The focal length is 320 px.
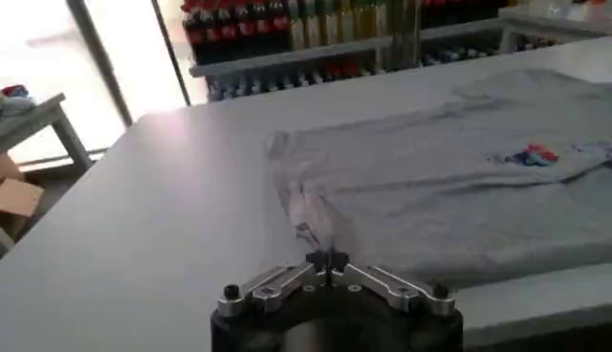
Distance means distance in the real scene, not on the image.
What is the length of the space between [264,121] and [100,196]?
27.6 cm

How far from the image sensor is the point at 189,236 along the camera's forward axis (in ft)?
1.08

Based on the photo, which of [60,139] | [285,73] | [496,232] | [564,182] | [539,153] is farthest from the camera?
[285,73]

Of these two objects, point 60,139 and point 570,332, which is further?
point 60,139

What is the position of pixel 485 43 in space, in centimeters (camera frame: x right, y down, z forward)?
(89.4, -68.3, 156.7)

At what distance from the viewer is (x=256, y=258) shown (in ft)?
0.95

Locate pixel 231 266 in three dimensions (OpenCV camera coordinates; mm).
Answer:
(-68, 78, 286)

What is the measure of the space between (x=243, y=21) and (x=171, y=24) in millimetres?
614

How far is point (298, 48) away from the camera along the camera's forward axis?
4.471 feet

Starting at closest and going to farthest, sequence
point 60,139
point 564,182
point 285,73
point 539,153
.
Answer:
point 564,182, point 539,153, point 60,139, point 285,73

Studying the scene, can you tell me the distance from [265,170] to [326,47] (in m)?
1.09

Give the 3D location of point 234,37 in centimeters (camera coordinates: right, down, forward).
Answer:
(-30.2, -59.6, 131.8)

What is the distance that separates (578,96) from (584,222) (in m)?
0.32

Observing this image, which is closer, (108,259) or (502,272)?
(502,272)

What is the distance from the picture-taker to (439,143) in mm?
411

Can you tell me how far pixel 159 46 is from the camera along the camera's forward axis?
74.37 inches

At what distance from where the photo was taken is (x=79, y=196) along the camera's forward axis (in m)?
0.43

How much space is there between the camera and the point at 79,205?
40.9cm

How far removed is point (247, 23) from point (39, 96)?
77.8cm

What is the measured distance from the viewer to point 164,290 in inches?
10.75

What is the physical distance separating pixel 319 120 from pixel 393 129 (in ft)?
0.44

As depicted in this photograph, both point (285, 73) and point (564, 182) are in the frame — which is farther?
point (285, 73)

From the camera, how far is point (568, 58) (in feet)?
2.07
